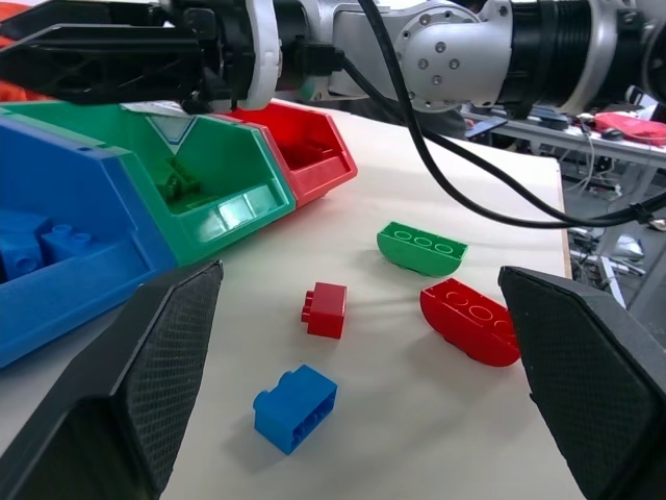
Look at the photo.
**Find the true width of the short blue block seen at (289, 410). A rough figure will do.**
2 cm

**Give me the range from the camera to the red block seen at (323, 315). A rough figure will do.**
22 cm

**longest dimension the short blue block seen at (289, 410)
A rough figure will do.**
3 cm

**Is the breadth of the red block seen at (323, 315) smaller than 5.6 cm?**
Yes

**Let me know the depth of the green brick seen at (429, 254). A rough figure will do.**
29 cm

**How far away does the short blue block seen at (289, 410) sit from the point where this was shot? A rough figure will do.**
16 cm

